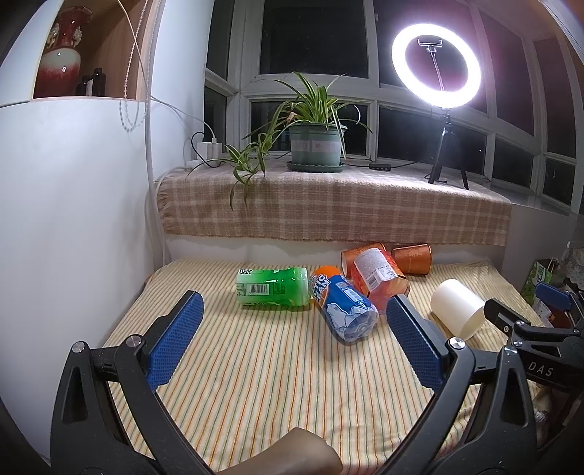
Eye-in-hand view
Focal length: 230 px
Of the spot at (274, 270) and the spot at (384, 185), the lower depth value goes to the spot at (274, 270).
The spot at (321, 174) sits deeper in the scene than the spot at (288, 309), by 12.0 cm.
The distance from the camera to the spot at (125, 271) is 38.0 cm.
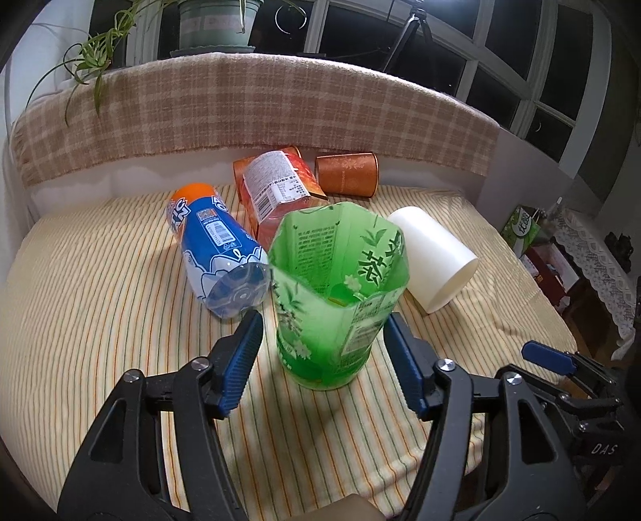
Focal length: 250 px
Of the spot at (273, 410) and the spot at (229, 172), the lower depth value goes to the spot at (273, 410).
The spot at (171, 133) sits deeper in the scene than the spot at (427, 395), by 18.8 cm.
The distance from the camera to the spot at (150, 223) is 25.6 cm.
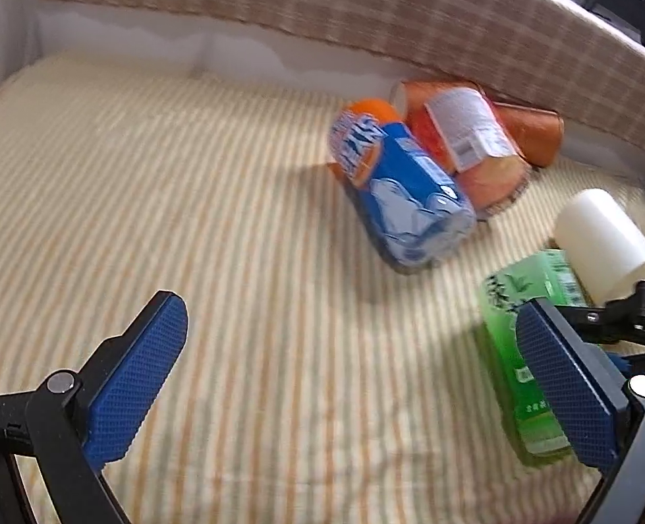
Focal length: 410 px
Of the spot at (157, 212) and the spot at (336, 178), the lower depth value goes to the spot at (157, 212).
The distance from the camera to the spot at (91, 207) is 24.6 cm.
